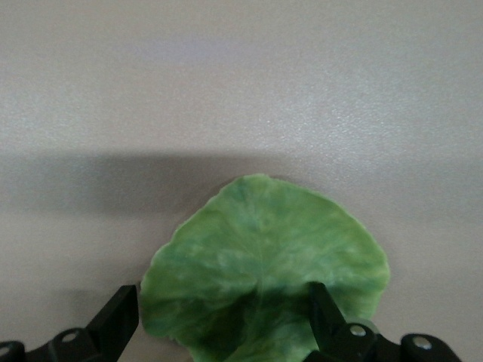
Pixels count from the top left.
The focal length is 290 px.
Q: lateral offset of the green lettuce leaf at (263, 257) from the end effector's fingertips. 0.02 m to the right
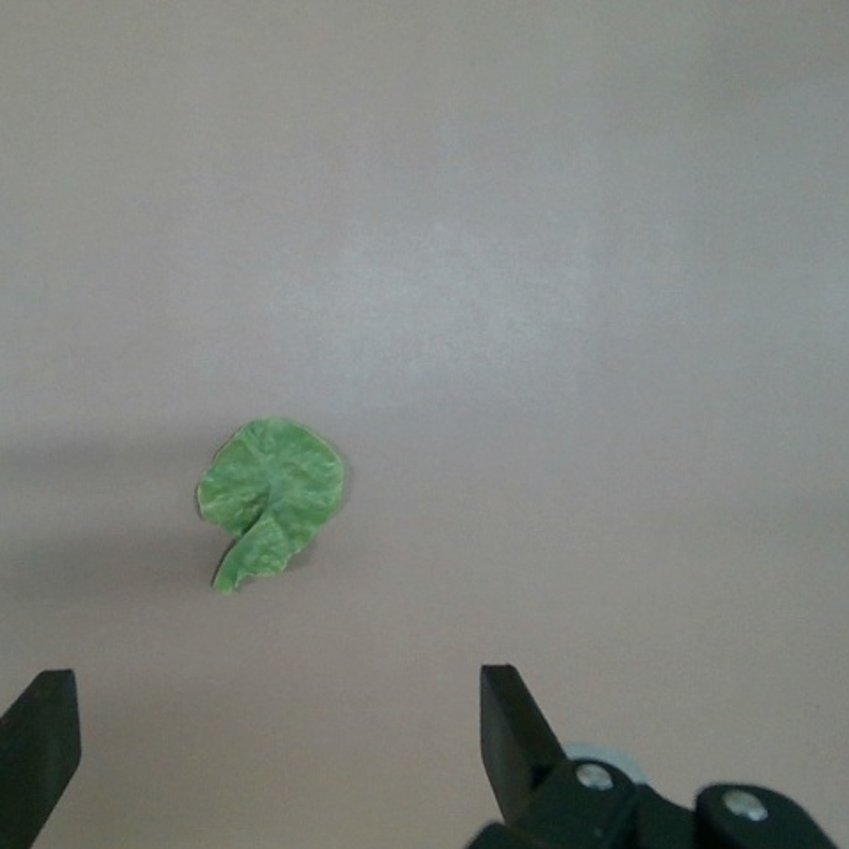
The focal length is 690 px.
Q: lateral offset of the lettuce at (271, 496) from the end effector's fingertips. 0.03 m to the left
